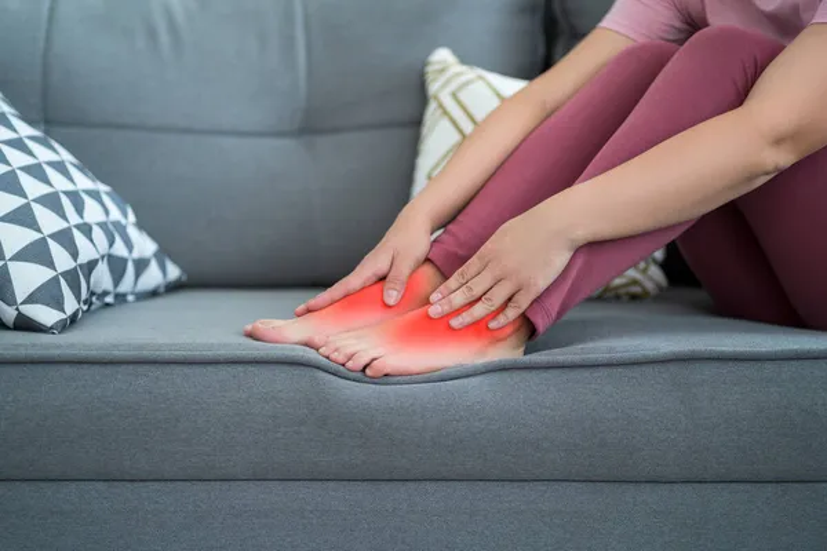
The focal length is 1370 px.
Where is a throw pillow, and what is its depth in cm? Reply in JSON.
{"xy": [463, 115], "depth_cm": 179.8}
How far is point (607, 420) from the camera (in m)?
1.301
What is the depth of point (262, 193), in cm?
184.4
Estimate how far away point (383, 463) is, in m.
1.303
